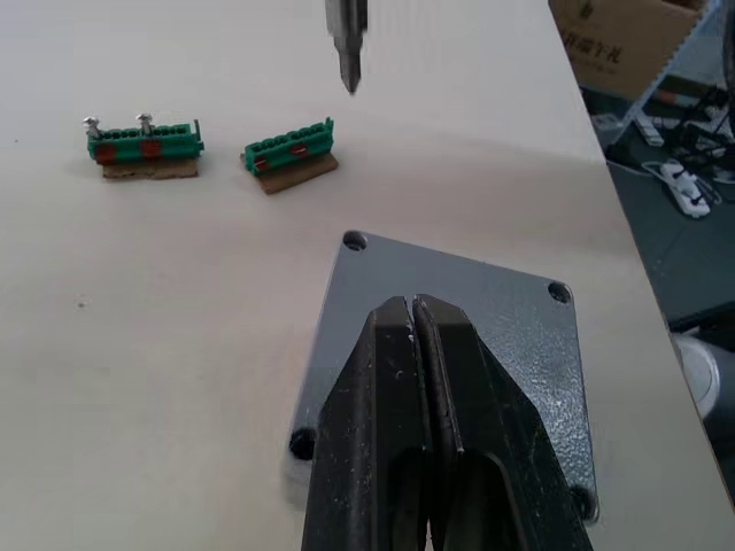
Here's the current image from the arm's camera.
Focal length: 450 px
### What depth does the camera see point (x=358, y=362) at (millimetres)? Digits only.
72

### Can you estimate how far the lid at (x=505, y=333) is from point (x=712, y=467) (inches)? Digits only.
5

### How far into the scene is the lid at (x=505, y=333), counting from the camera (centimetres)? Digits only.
13

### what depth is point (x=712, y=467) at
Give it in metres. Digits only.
0.18

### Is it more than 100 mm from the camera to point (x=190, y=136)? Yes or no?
yes

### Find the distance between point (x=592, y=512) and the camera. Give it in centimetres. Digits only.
10

